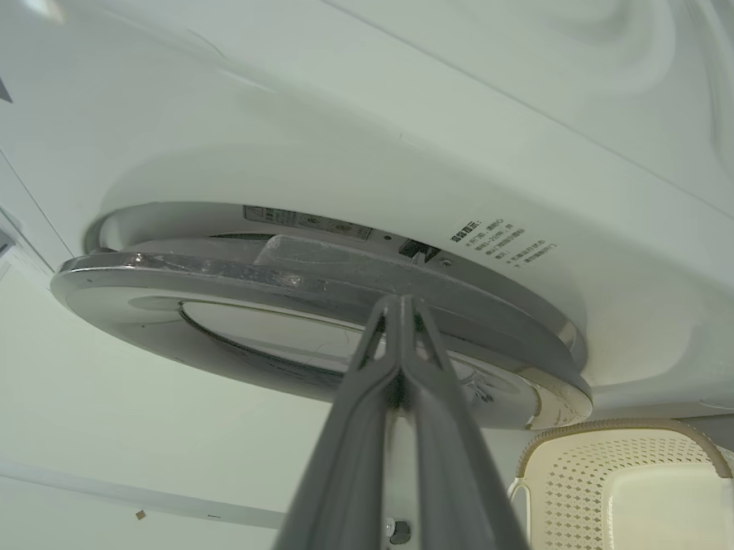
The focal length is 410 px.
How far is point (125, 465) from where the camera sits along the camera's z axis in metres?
1.055

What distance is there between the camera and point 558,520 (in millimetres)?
537

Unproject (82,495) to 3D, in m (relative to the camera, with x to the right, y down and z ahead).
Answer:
(-0.737, 0.568, 1.030)

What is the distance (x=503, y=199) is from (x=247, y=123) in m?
0.121

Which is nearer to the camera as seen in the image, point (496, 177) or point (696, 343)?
point (496, 177)

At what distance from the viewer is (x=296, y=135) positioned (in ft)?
0.618

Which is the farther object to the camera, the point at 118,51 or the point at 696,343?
the point at 696,343

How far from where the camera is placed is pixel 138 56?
17.1cm

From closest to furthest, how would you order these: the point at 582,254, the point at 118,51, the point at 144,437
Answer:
the point at 118,51 < the point at 582,254 < the point at 144,437

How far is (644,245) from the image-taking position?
21.4 centimetres

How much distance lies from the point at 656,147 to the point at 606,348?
5.75 inches

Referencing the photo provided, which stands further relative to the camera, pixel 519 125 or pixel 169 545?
pixel 169 545

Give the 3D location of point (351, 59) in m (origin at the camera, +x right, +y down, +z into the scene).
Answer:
(-0.006, -0.087, 0.171)

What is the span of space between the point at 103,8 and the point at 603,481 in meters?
0.664

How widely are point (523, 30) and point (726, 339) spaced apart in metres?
0.246

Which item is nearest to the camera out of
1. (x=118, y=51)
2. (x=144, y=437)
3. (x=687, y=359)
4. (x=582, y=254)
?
(x=118, y=51)

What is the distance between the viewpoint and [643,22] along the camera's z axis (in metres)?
0.298

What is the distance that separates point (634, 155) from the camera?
0.769 feet

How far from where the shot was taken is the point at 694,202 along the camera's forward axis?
24.7 cm

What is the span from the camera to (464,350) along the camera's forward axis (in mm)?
221

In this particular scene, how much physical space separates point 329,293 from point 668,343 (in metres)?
0.253

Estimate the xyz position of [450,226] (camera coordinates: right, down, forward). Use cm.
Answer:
(4.4, -2.6, 21.9)

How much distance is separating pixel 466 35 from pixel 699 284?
0.632ft
